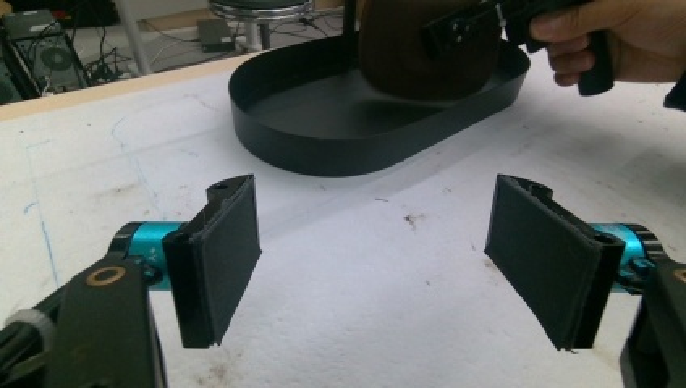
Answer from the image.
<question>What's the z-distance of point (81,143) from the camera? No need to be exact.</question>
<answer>Depth: 25 centimetres.</answer>
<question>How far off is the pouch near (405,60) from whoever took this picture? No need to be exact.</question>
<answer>Roughly 28 centimetres from the viewpoint.</answer>
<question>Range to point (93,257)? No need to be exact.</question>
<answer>Depth: 18 centimetres.</answer>
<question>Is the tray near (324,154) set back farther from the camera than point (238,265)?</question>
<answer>Yes</answer>
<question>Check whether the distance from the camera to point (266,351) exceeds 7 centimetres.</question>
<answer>Yes</answer>
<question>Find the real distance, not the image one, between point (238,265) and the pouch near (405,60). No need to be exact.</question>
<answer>That's roughly 24 centimetres.</answer>
